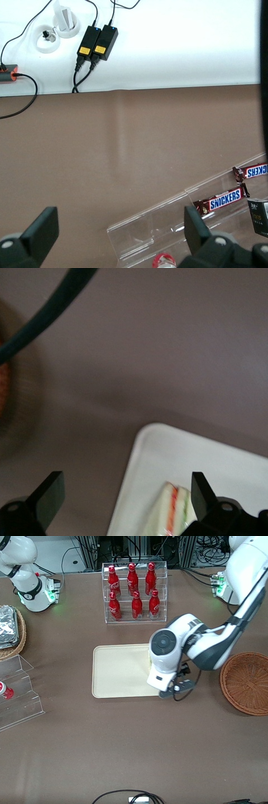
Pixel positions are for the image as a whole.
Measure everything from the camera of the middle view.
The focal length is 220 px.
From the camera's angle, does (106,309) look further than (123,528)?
No

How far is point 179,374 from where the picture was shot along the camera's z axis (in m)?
0.297

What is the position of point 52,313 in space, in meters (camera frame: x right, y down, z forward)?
(-0.046, -0.051, 0.126)

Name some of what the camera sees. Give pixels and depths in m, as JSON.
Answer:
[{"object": "sandwich", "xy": [173, 514], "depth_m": 0.313}]

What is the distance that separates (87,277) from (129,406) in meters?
0.213

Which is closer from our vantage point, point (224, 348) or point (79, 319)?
point (224, 348)

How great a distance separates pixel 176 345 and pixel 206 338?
4.0cm

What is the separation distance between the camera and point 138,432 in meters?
0.322

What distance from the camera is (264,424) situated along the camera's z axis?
0.922ft

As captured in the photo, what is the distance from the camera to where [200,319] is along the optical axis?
0.924 ft

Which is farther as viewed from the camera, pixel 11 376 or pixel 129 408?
pixel 11 376

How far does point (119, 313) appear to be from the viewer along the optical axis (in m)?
0.305

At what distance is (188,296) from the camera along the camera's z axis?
0.923 feet

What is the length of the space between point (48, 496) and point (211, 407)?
23.4cm

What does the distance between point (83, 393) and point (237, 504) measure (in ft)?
0.886

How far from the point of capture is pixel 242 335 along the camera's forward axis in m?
0.273

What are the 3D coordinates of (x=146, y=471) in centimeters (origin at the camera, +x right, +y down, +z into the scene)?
(1.8, 10.5, 32.3)

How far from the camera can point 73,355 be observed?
328 mm
